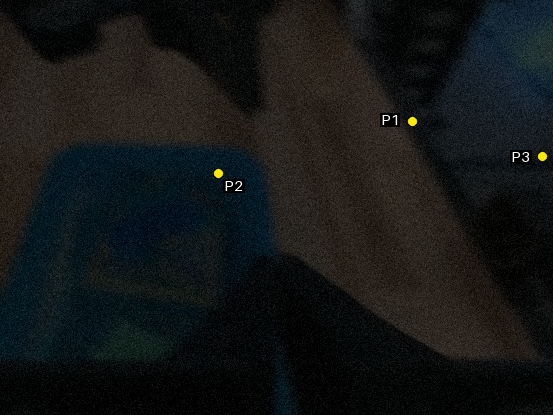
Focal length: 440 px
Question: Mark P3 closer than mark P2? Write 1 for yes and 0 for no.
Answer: 0

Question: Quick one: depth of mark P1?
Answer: 42.8 centimetres.

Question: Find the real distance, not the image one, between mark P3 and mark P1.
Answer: 175.4 centimetres.

